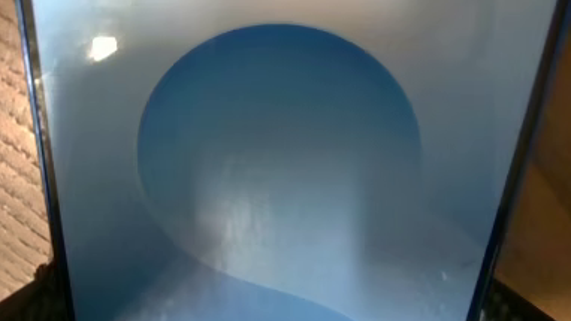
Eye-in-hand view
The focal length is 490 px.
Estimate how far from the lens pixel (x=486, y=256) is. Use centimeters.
Estimated at 8.4 cm.
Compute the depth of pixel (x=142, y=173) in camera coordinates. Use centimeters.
Its depth is about 7.6 cm.
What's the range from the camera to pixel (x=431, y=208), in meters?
Roughly 0.080 m.
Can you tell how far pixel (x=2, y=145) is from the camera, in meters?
Maybe 0.083 m.
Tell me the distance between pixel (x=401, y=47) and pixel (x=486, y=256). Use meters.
That's roughly 0.040 m.
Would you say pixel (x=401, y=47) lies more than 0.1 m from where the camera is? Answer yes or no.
no
